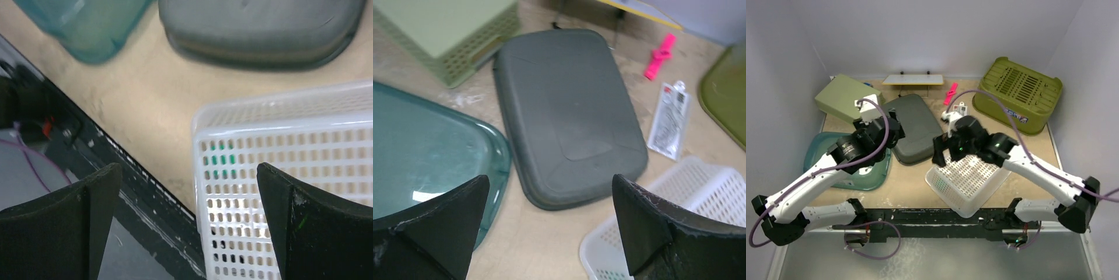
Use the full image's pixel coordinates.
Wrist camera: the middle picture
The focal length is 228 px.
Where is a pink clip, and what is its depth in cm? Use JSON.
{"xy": [659, 55], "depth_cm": 54.6}
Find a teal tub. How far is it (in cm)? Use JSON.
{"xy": [425, 158], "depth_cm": 38.8}
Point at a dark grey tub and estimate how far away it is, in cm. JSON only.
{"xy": [568, 116], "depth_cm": 39.9}
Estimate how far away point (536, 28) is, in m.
0.503
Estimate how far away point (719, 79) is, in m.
0.511
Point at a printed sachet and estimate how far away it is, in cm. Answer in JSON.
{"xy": [670, 119], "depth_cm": 51.8}
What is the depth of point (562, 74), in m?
0.416
